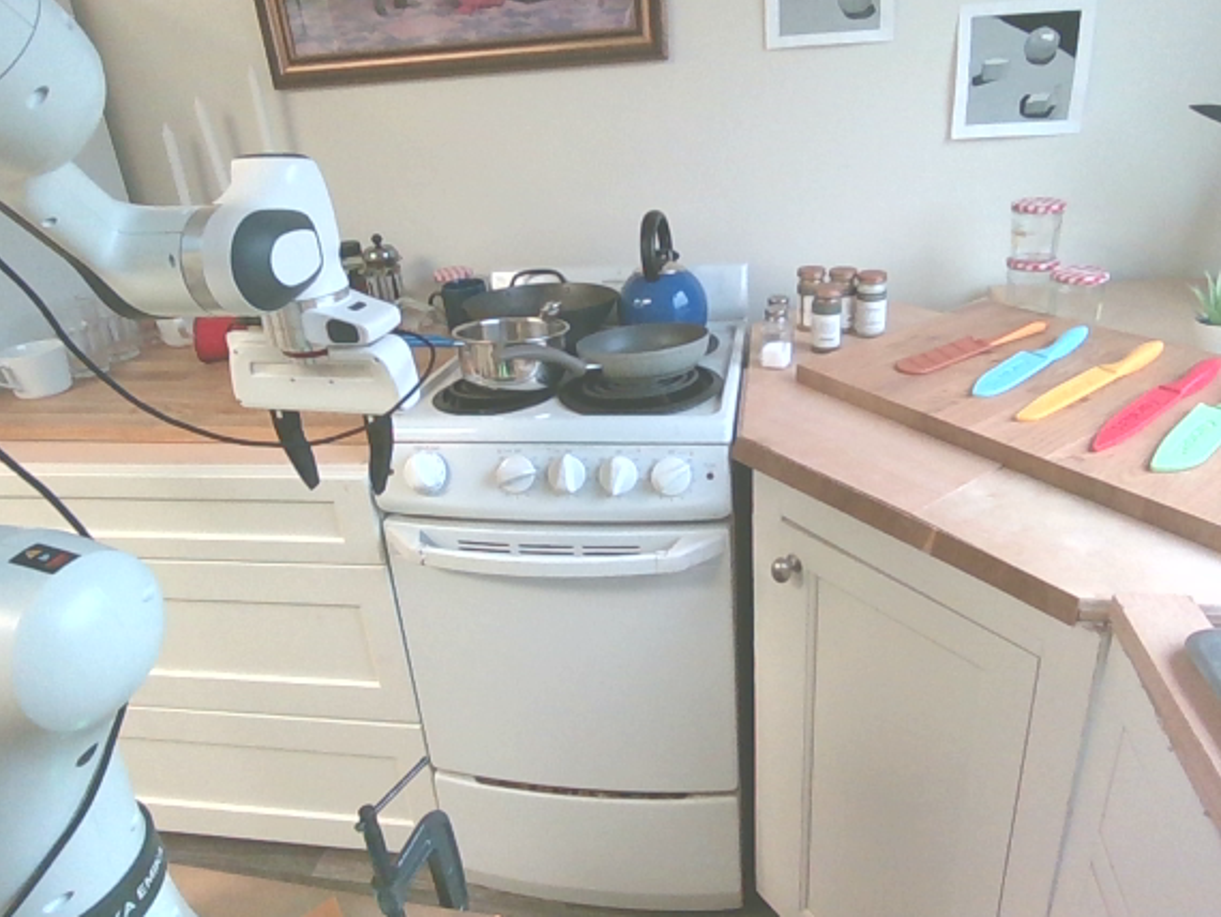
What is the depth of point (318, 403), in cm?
85.7
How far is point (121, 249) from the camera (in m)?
0.695
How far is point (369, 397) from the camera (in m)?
0.834
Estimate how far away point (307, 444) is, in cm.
90.7
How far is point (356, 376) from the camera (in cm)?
83.1
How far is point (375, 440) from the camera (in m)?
0.863
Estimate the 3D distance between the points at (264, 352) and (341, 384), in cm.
8.8
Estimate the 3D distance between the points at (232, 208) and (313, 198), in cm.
8.9
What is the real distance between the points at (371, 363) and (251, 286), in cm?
14.9
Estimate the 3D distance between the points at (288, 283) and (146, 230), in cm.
11.8
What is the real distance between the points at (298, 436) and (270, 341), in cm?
12.2
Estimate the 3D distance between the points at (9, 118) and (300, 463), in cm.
48.1
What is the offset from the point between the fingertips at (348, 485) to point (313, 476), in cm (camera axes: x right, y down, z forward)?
-3.9, -0.9, 0.6
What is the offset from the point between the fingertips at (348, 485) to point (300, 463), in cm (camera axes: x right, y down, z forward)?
-4.8, -2.4, -0.8
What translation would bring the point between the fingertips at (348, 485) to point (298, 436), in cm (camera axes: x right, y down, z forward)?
-4.5, -5.4, -2.1
